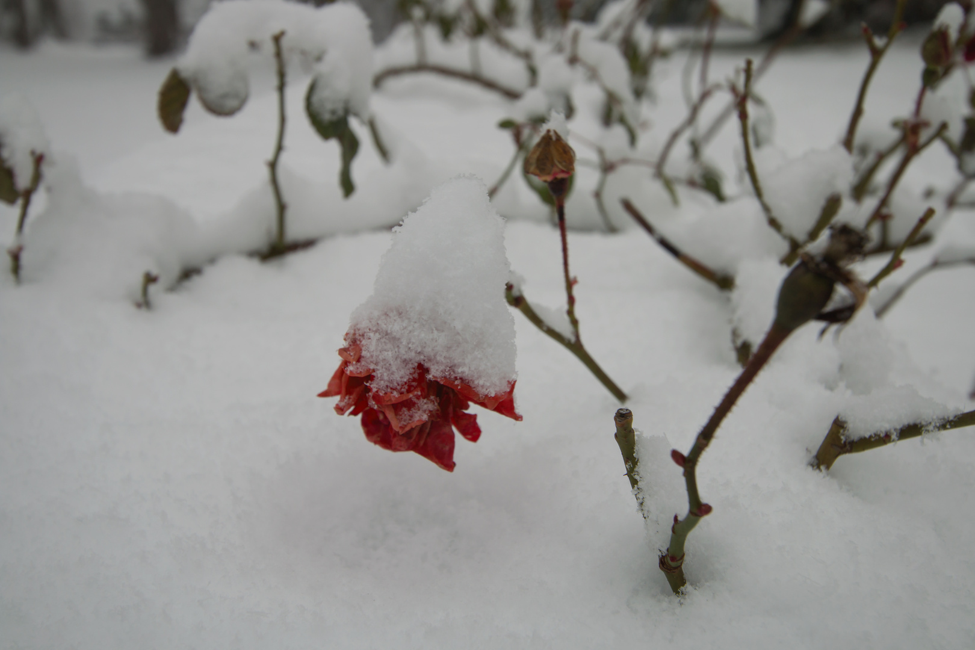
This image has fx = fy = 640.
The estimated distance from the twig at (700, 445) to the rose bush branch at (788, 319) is 0.049 meters.
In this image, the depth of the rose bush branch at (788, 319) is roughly 0.179 meters.
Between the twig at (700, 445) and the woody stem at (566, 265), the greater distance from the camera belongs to the woody stem.
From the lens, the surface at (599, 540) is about 0.249 meters away.
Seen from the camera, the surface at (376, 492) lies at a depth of 0.281 meters.
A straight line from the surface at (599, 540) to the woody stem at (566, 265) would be 0.114 meters long.
